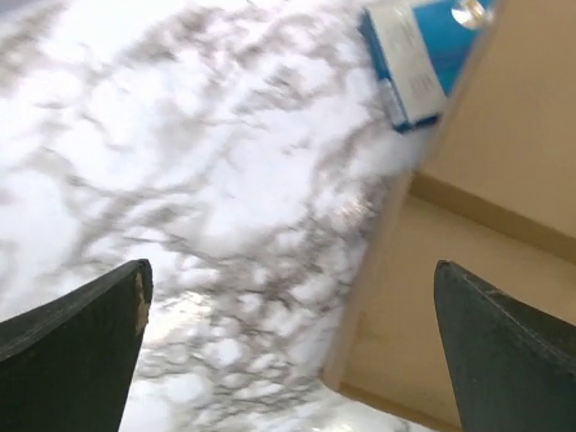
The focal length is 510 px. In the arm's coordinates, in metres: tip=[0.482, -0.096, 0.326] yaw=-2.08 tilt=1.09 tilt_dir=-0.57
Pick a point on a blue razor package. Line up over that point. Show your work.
Blue razor package: pixel (421, 34)
Where the gripper would land: (269, 300)
Offset right in the image ≈ 0.133 m
Offset up in the image ≈ 0.235 m
Image right, in the arm's axes = (cos(yaw), sin(yaw)) = (cos(-2.08), sin(-2.08)) = (-0.487, -0.873)
Image up, in the arm's axes = (-sin(yaw), cos(yaw)) = (0.873, -0.487)
Move = offset right * image right + offset up * image up = 0.133 * (-0.487, -0.873) + 0.235 * (0.873, -0.487) = (0.140, -0.231) m
Target = tip + move = (0.482, -0.096) + (0.140, -0.231) = (0.622, -0.327) m
Length of the move = sqrt(0.140^2 + (-0.231)^2) = 0.270 m
Already lined up (within 0.02 m)? 0.270 >= 0.02, so no
